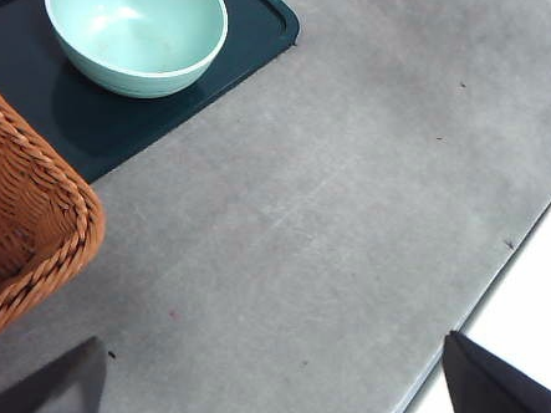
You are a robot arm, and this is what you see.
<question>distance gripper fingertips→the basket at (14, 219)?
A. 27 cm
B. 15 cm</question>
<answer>A</answer>
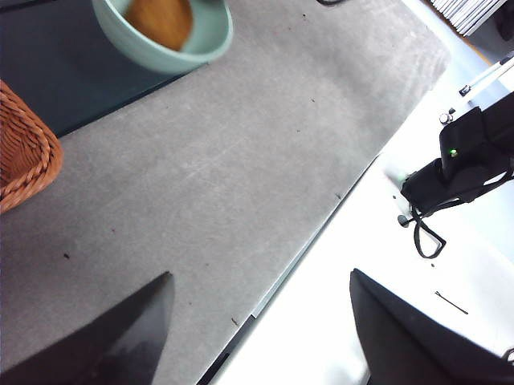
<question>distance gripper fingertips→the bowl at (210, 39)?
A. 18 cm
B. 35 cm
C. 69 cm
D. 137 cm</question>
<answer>B</answer>
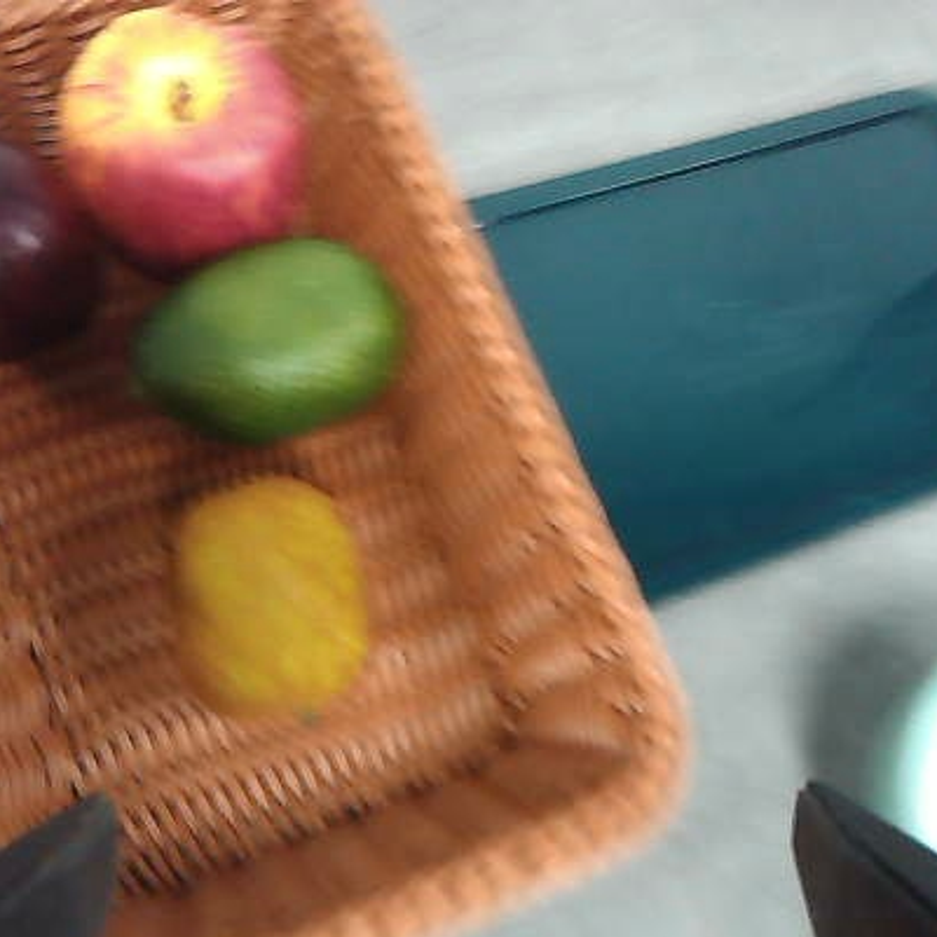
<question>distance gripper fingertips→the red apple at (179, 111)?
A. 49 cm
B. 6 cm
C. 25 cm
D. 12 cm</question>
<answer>C</answer>
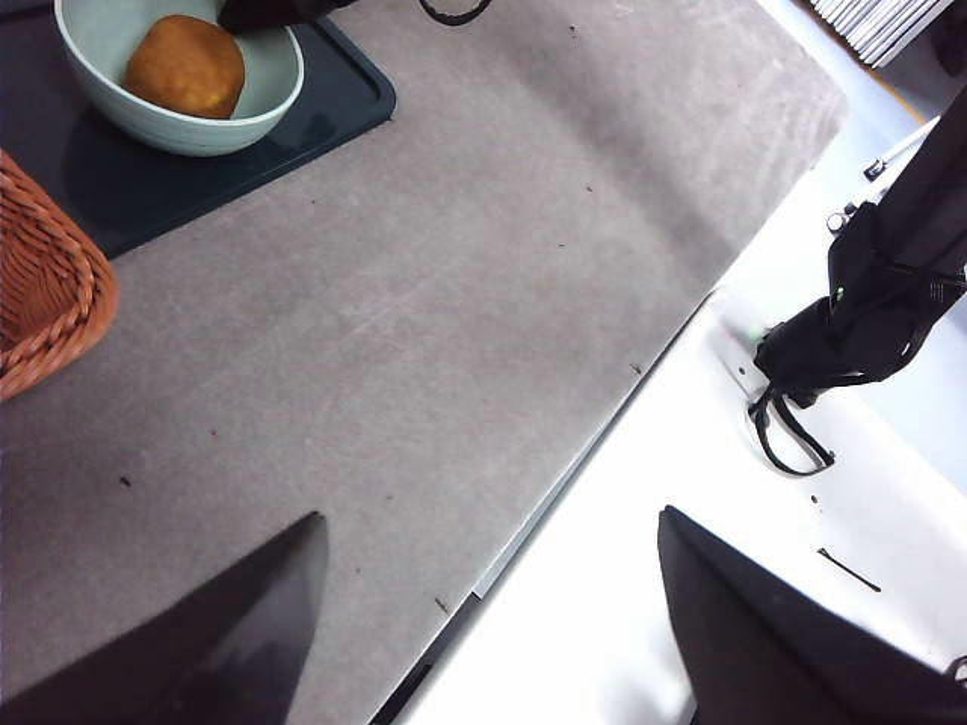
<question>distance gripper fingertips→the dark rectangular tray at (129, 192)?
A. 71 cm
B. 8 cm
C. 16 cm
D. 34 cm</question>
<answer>D</answer>
